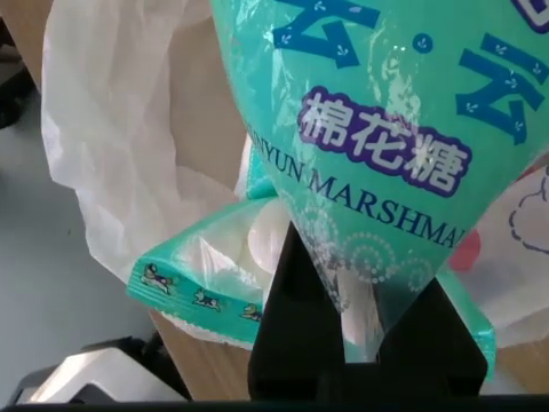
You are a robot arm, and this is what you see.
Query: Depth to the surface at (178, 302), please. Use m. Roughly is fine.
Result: ~0.13 m.
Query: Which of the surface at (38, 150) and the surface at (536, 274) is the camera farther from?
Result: The surface at (38, 150).
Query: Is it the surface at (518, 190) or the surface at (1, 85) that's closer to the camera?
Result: The surface at (518, 190).
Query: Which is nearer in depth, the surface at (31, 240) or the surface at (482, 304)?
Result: The surface at (482, 304).
